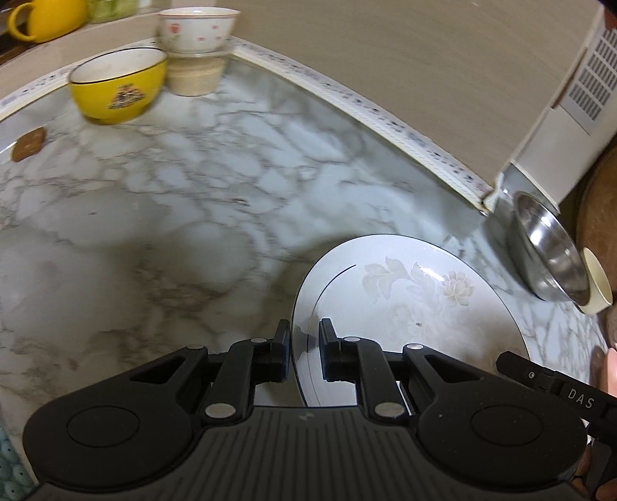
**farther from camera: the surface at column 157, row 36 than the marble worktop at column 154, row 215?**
Yes.

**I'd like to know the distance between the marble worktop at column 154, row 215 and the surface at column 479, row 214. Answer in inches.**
12.3

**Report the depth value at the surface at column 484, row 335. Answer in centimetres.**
19.6

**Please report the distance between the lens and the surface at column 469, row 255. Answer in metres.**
0.293

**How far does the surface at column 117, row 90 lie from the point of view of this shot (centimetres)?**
22.2

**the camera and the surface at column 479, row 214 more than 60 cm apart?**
No.

